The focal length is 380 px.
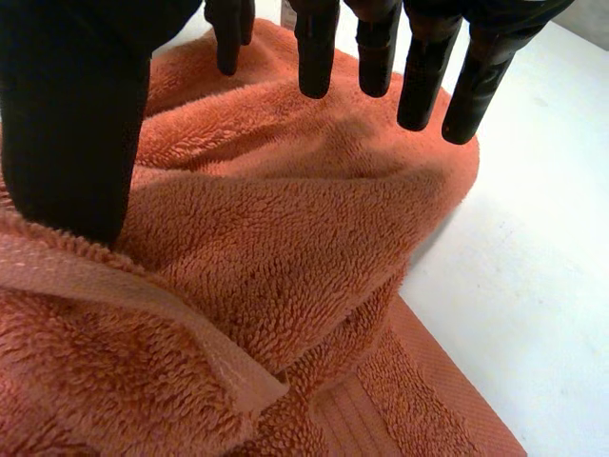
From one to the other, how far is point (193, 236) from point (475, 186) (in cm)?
21.8

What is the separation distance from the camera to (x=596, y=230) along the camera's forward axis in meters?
0.27

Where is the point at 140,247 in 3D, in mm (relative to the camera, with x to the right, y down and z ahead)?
(-54, 7, 125)

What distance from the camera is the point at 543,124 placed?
0.36 meters

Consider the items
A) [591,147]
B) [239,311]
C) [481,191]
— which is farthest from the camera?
[591,147]

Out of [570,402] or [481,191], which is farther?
[481,191]

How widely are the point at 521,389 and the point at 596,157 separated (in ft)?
0.90

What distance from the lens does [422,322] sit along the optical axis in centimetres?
19.2

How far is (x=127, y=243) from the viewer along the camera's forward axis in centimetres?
12.5

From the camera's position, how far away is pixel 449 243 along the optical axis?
0.23m

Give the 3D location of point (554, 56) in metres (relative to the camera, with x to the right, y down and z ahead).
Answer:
(0.348, -0.232, 0.511)

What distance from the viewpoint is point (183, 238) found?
0.13m

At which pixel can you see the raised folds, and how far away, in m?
[286,248], 0.136 m

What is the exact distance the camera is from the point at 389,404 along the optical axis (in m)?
0.13

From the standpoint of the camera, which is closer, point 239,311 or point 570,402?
point 239,311

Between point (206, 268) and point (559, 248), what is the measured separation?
0.24 m

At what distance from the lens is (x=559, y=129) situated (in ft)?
1.20

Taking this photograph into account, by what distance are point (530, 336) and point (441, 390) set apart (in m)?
0.10
